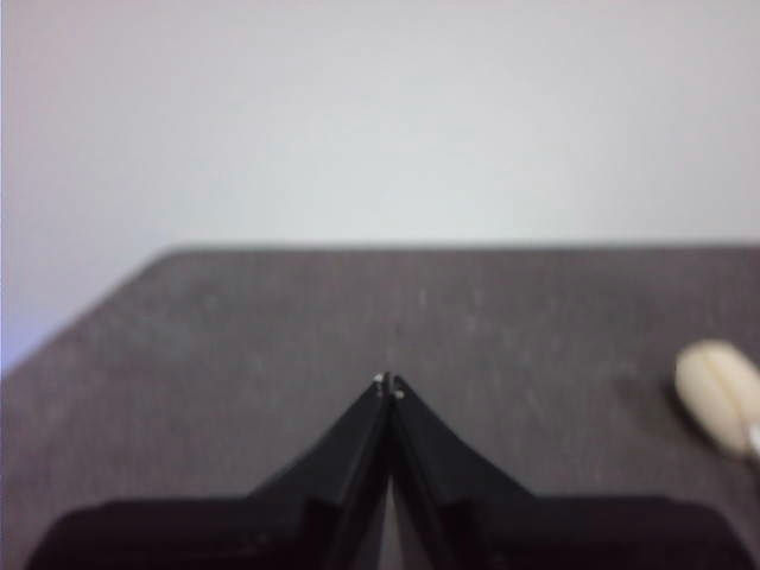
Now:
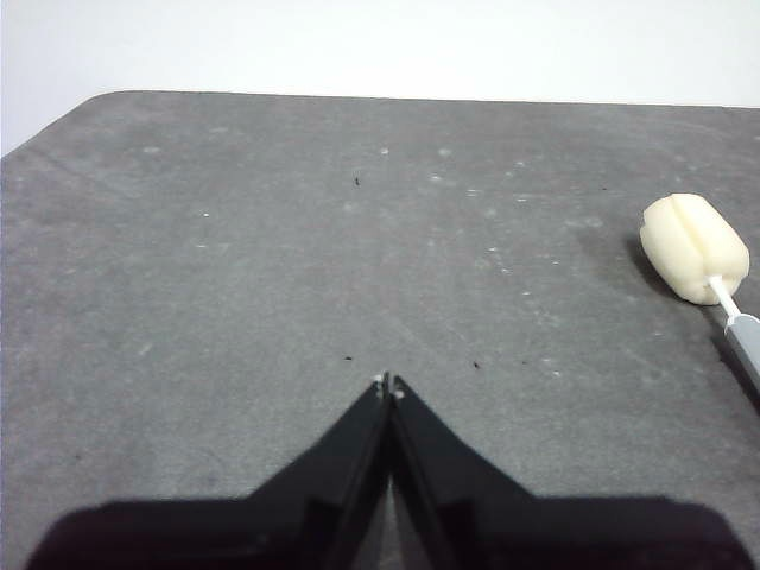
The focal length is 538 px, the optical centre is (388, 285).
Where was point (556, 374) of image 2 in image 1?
hidden
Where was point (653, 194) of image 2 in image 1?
[687, 338]
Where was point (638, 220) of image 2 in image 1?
[672, 366]
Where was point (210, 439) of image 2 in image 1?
out of view
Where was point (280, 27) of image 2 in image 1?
[329, 192]
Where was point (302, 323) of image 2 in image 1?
hidden
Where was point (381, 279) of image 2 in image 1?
hidden
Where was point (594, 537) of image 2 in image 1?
on the gripper
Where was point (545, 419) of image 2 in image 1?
out of view
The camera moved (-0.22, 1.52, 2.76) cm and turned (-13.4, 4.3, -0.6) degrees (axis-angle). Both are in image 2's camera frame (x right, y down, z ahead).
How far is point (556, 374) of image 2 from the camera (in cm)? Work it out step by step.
Same point in image 1: hidden, so can't triangulate
Depth by eye ≈ 30.1 cm
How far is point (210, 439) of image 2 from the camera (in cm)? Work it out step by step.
Same point in image 1: out of view, so can't triangulate
Depth by eye ≈ 25.7 cm
